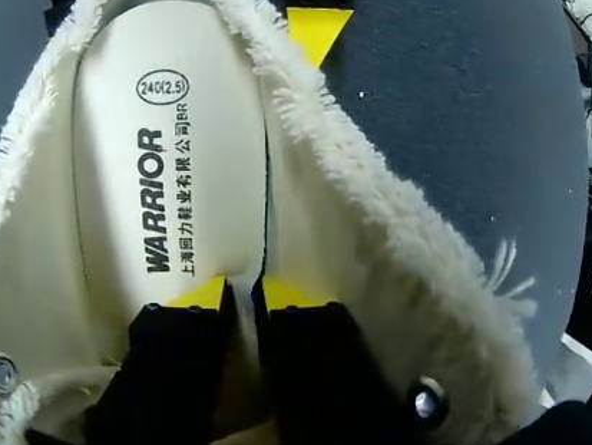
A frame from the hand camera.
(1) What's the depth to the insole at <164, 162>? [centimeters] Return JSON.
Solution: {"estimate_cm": 9.0}
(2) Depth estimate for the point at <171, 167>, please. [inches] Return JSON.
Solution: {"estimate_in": 3.6}
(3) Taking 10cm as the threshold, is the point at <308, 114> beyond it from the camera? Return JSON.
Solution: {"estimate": false}
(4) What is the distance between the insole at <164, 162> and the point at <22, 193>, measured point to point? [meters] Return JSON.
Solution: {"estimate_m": 0.047}
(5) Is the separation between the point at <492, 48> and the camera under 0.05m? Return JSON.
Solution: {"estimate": false}
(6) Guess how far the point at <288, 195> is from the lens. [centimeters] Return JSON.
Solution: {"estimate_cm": 9.0}
